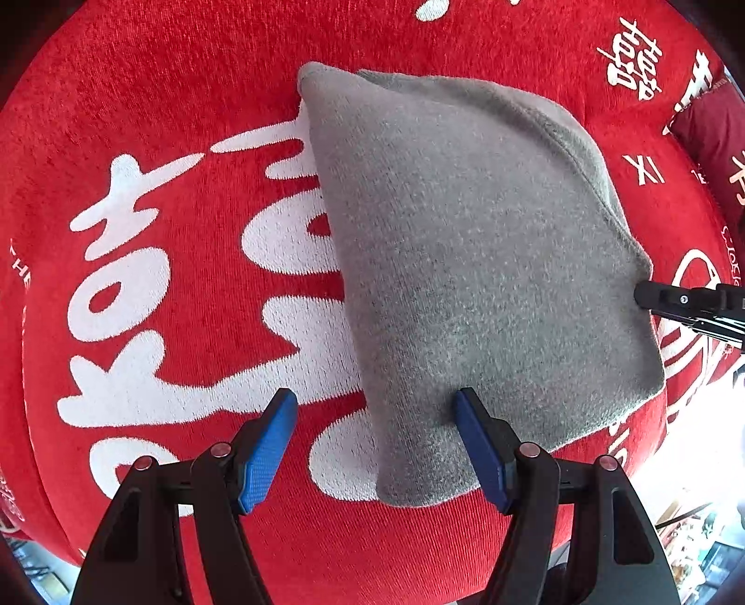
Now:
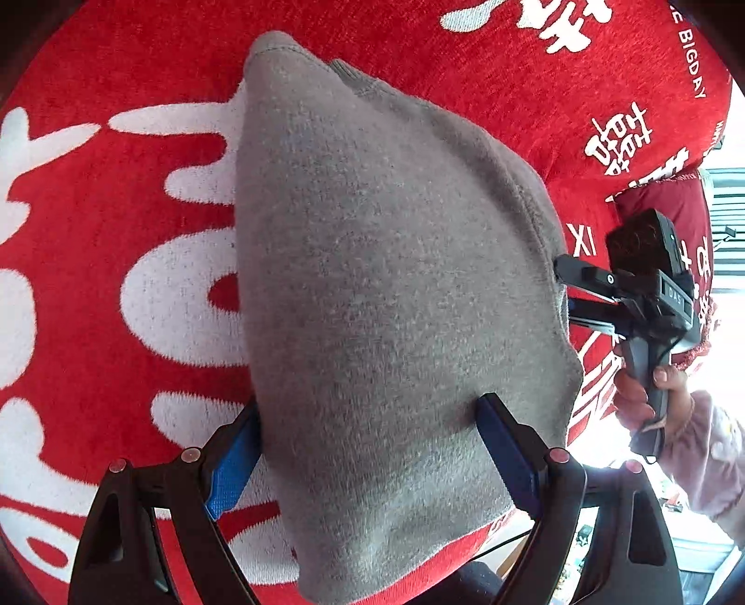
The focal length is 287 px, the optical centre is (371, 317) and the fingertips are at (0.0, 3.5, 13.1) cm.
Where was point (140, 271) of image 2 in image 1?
[256, 223]
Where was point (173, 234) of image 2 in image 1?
[277, 198]
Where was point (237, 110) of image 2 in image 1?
[304, 121]
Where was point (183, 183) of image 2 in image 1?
[278, 170]
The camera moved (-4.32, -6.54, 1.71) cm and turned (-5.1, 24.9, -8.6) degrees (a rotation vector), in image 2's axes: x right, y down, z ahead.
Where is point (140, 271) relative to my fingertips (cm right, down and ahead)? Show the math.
Same point in image 1: (256, 223)
Lens distortion: significant, but it mostly cancels in the depth
With the camera's turn undone = (256, 223) rotated by (5.1, -24.9, 8.6) degrees = (83, 120)
Disparity in y = 120 - 271 = -151 px
Pixels from centre = 120 - 317 = -197 px
Depth = (focal length × move down - pixels from centre × move ahead) / disparity = (287 × (-6.54) - (-197) × 1.71) / (-151) = (-1876.98 - (-336.87)) / (-151) = -1540.11 / (-151) = 10.2 cm
Right of the camera ≈ -11.0 cm
Down from the camera ≈ -2.2 cm
From the fingertips = (right, down, depth) - fingertips = (-11.0, -2.2, 10.2) - (0.0, 3.5, 13.1) = (-11.0, -5.7, -2.9) cm
Between the fingers? no
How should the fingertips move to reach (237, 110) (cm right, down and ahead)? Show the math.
Same point in image 1: (304, 121)
Lens distortion: too large to triangulate
Depth ≈ 12.8 cm
Right of the camera ≈ -8.3 cm
Down from the camera ≈ -12.8 cm
From the fingertips = (right, down, depth) - fingertips = (-8.3, -12.8, 12.8) - (0.0, 3.5, 13.1) = (-8.3, -16.3, -0.3) cm
Between the fingers? no
